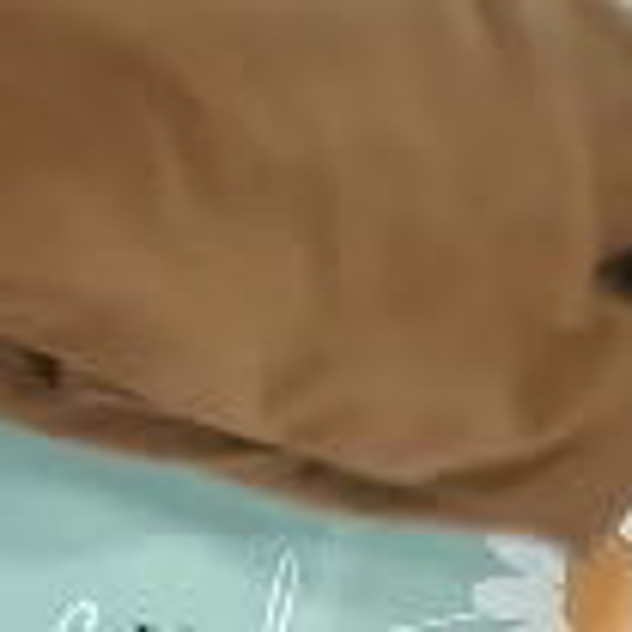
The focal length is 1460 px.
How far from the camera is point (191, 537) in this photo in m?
0.364

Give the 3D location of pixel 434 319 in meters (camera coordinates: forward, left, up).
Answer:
(0.401, -0.032, -0.001)

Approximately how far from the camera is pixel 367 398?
386 millimetres

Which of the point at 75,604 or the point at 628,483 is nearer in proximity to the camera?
the point at 75,604

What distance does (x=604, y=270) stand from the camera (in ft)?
1.450

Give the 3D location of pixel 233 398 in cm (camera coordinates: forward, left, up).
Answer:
(36.1, 2.0, -2.0)

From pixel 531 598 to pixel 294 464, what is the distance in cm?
10.3

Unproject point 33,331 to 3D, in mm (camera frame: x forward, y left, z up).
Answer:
(329, 64, -3)

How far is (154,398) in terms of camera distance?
35.0 cm

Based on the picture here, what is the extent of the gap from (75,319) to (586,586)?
0.207m

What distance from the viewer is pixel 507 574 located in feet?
1.436

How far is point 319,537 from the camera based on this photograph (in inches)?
15.42

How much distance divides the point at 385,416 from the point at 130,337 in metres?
0.081

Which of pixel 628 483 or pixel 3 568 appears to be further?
pixel 628 483

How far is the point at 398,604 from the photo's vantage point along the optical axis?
40.8cm

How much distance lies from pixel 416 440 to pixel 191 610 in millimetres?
79

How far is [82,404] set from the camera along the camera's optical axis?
0.346 meters

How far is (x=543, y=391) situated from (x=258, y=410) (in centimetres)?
10.3

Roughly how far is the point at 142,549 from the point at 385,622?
8.5cm

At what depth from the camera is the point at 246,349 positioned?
0.361m
